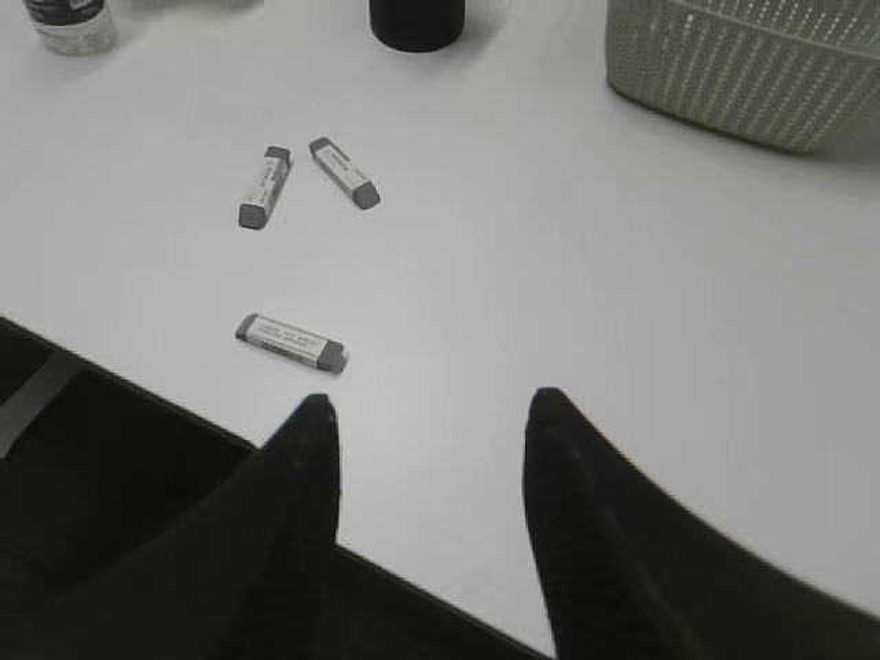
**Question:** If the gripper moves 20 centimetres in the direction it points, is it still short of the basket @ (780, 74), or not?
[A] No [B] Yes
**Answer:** B

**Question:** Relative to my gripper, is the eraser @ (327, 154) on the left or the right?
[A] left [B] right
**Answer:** A

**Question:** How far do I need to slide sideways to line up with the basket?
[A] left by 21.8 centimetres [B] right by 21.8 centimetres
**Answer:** B

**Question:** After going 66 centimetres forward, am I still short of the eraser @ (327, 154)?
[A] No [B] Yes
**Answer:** A

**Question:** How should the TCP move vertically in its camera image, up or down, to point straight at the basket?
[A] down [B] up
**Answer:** B

